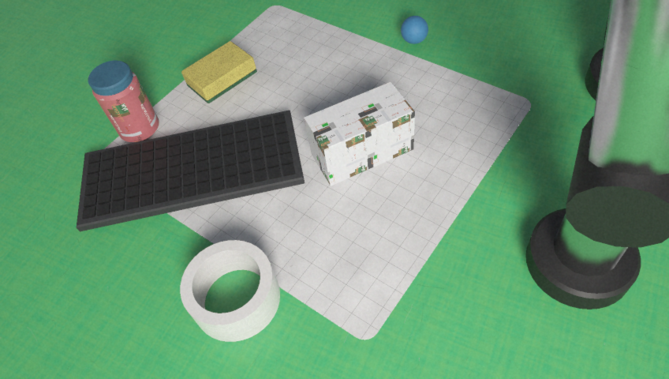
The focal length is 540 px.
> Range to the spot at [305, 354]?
approximately 583mm
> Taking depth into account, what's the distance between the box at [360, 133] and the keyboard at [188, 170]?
approximately 243mm
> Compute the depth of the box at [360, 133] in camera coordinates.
approximately 659mm
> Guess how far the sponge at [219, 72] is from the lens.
approximately 820mm
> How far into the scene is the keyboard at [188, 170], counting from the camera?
approximately 728mm
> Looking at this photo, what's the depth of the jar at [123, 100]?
approximately 723mm
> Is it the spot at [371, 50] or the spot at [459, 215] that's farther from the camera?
the spot at [371, 50]
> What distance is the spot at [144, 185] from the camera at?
approximately 720mm
